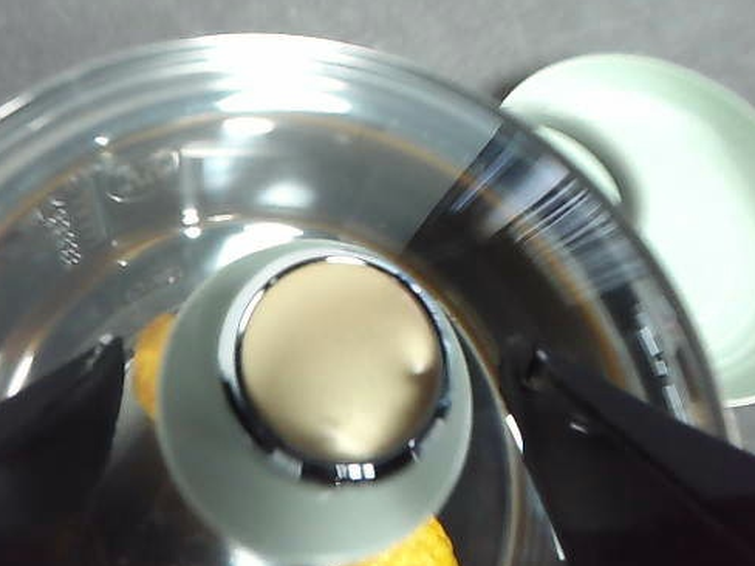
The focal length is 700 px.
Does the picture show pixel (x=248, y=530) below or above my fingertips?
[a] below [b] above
a
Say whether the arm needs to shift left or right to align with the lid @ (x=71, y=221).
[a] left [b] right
a
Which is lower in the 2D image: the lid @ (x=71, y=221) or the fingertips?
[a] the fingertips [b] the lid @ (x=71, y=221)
a
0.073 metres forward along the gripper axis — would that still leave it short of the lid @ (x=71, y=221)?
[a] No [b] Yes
b
